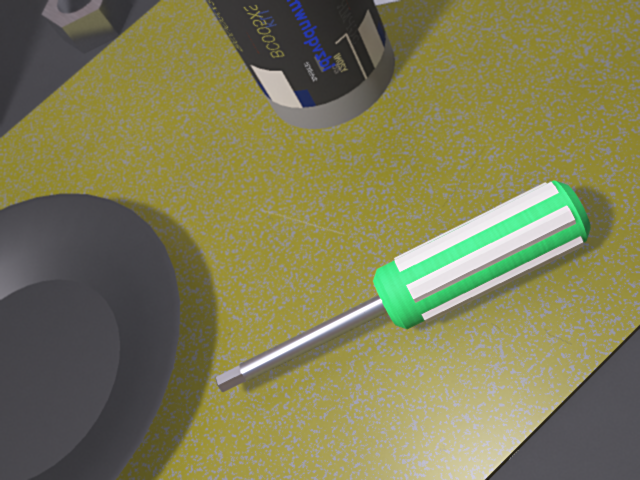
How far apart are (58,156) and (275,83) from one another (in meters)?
0.13

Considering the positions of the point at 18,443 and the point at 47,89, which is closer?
the point at 18,443

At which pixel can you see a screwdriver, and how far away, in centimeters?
(449, 270), 27.4 centimeters

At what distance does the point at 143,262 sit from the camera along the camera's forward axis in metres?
0.33

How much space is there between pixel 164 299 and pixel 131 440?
5.5 centimetres

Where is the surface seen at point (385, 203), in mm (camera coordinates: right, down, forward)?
(26, -14, 327)

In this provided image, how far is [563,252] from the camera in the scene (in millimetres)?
276

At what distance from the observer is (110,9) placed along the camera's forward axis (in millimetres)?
440

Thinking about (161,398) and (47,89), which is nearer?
(161,398)

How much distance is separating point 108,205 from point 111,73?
0.11 metres

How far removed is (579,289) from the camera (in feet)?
0.92

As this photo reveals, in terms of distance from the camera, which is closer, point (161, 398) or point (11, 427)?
point (161, 398)

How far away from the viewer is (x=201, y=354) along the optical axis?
32.1cm

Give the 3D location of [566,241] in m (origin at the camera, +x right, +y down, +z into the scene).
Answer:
(0.082, 0.001, 0.275)

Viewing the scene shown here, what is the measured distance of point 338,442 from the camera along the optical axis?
11.15 inches

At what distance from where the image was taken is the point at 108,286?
346mm

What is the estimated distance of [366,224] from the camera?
1.066ft

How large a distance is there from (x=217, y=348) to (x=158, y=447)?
0.139ft
